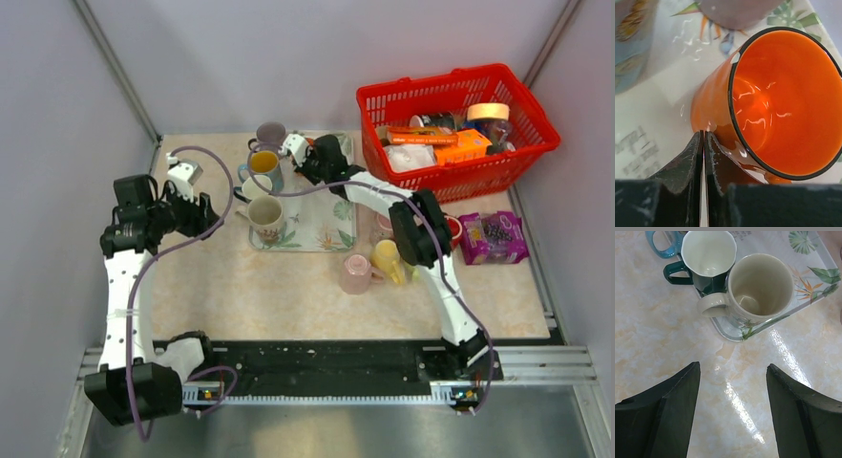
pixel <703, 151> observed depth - 11.2 cm.
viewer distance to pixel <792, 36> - 14.4 cm.
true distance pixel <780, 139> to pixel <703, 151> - 9.5 cm.
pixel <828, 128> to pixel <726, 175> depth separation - 7.3 cm.
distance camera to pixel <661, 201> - 3.3 cm.
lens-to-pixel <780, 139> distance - 18.9 cm.
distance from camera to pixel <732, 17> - 20.4 cm.
